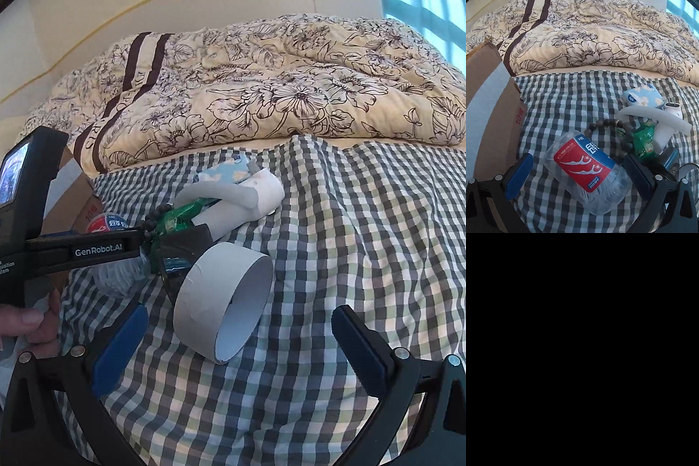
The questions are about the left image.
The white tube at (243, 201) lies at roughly 0.206 metres from the camera.
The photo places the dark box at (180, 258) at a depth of 0.162 metres.
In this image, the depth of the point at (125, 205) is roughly 0.319 metres.
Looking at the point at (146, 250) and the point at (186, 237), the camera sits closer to the point at (186, 237).
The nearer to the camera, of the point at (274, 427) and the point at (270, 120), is the point at (274, 427).
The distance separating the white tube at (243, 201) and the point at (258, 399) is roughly 0.170 metres.
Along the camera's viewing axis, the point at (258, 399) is 0.126 metres out.
